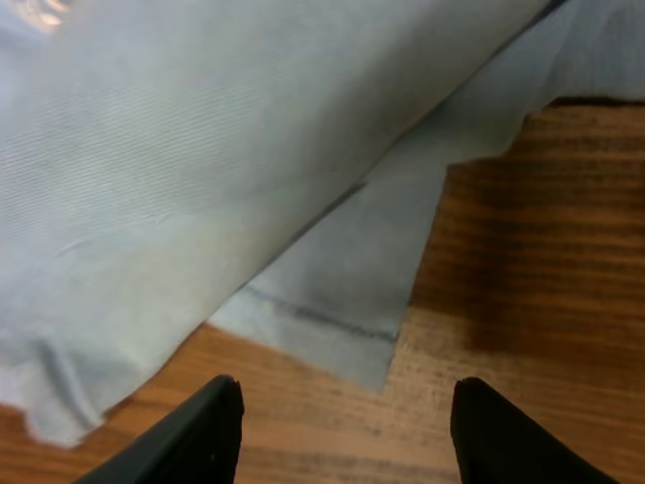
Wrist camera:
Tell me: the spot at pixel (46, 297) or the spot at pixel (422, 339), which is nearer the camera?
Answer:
It's the spot at pixel (422, 339).
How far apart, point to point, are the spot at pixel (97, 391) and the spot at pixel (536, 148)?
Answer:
Around 14.7 centimetres.
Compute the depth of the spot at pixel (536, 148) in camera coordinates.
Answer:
Approximately 9.4 centimetres.
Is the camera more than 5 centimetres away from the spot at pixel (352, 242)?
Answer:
Yes
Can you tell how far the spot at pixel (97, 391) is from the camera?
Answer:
Its depth is about 14.4 centimetres.
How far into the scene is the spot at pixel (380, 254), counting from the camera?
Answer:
Estimated at 11.0 centimetres.
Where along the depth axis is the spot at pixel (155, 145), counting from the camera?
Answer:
That's 11.2 centimetres.
